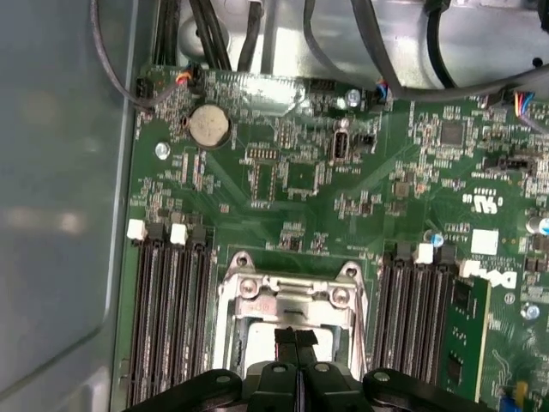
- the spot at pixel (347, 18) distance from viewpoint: 185 millimetres
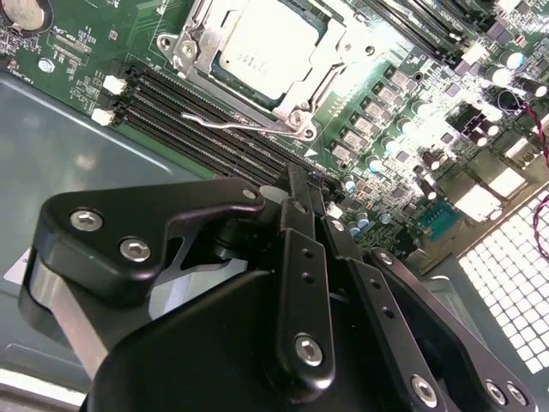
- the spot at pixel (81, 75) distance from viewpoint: 191 millimetres
